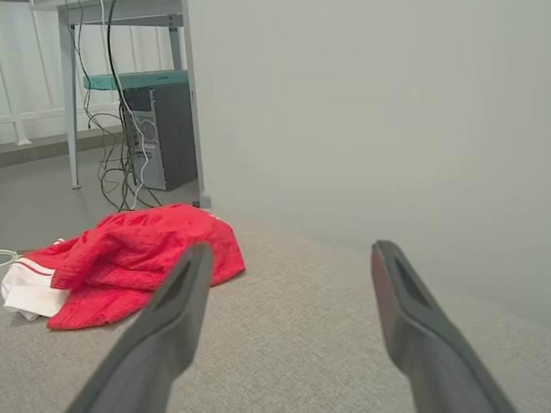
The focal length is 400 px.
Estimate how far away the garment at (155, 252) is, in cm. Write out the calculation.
Real span ≈ 17.0 cm
Edge pixels: (56, 289), (228, 226)
Apparent span = √((228 - 56)² + (289 - 226)²) = 183 px
Depth = focal length · real span / apparent span = 400 · 17.0 / 183 = 37.2 cm
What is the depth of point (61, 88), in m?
1.772
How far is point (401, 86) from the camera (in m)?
0.632
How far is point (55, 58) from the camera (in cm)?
172.5
